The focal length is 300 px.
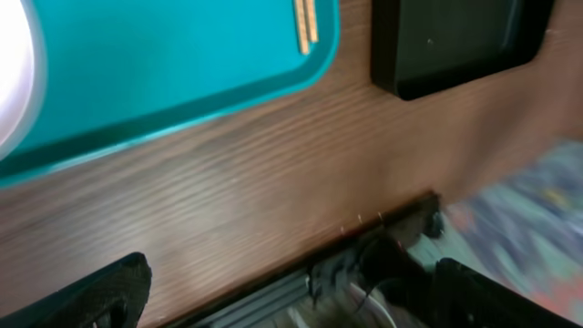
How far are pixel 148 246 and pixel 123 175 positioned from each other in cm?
7.3

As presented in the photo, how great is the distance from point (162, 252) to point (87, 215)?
73 mm

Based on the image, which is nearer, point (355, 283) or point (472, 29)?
point (472, 29)

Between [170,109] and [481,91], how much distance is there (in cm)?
40.8

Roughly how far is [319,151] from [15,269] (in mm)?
274

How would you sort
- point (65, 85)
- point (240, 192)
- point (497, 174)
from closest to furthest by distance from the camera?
1. point (65, 85)
2. point (240, 192)
3. point (497, 174)

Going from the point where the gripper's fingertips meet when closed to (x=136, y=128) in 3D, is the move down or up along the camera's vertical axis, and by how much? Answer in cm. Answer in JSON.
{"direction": "up", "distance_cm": 6.1}

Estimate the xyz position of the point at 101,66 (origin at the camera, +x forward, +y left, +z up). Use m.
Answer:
(0.200, 0.130, 0.068)

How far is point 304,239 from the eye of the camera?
0.358 metres

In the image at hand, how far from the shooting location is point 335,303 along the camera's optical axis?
1.361 ft

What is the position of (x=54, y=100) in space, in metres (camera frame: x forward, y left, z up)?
(0.195, 0.159, 0.043)

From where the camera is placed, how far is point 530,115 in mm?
503

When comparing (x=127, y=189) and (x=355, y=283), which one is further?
(x=355, y=283)

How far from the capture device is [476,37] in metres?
0.362

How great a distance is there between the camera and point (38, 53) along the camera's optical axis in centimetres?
17.1

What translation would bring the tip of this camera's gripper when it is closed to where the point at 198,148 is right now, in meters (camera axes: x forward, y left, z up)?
(0.159, 0.080, 0.048)

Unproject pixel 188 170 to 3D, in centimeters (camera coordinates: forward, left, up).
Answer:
(25.8, 9.1, -0.5)

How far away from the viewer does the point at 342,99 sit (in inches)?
12.10

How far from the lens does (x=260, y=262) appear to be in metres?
0.339

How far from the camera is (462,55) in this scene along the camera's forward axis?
1.188 feet

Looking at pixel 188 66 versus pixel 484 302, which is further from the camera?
pixel 188 66

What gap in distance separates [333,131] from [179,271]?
213 millimetres

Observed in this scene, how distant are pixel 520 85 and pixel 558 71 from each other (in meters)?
0.104

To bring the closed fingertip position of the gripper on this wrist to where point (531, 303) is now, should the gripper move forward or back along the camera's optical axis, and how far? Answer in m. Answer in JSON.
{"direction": "back", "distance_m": 0.030}

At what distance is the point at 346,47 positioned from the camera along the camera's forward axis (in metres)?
0.286

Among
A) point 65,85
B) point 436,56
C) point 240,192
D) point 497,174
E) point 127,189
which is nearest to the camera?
point 65,85

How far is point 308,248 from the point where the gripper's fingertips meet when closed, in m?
0.281
